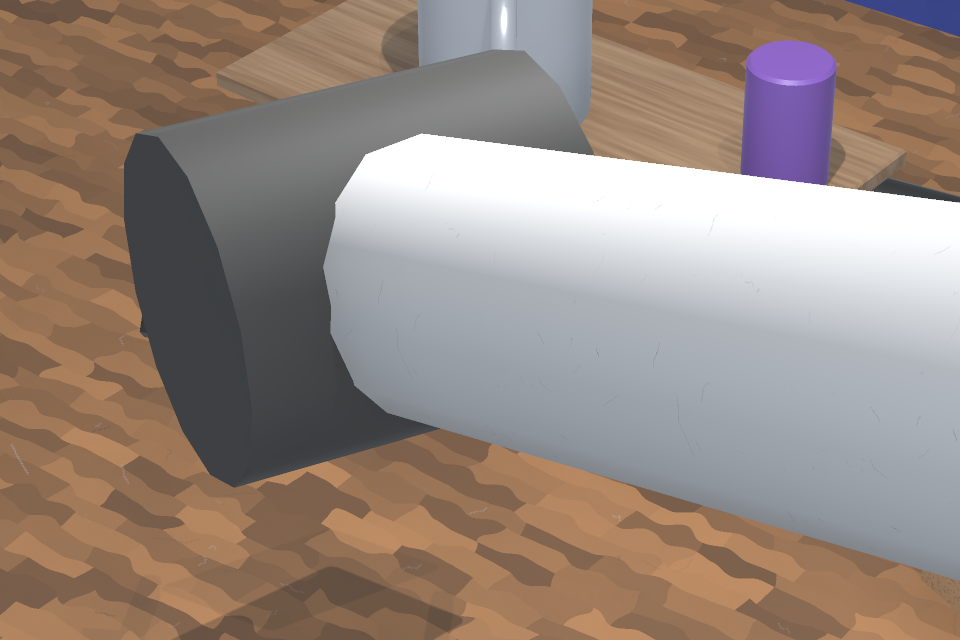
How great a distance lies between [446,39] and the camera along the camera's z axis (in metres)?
1.031

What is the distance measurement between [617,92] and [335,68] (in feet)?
0.379

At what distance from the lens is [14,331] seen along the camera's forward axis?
115.0 cm

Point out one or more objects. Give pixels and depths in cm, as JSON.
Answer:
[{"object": "cylinder", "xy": [788, 112], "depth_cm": 99.2}]

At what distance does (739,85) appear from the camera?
1.321 meters

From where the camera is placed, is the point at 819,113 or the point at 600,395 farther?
the point at 819,113

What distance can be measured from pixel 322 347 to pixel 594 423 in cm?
9.5

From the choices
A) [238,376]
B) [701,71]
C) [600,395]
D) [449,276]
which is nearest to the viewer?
[600,395]

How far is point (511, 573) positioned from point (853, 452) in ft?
1.885

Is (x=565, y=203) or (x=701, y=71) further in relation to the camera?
(x=701, y=71)

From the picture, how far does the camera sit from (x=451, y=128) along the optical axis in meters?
0.608

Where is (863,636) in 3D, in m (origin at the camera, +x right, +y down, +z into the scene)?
(0.139, 0.115, 0.985)

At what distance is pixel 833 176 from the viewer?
1.028 metres

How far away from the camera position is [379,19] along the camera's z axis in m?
1.135

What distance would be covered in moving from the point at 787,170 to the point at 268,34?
1.421 feet

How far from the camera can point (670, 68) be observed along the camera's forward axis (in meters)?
1.099

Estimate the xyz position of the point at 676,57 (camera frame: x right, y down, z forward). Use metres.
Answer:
(0.097, -0.130, 1.345)

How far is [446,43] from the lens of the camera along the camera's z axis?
3.387ft
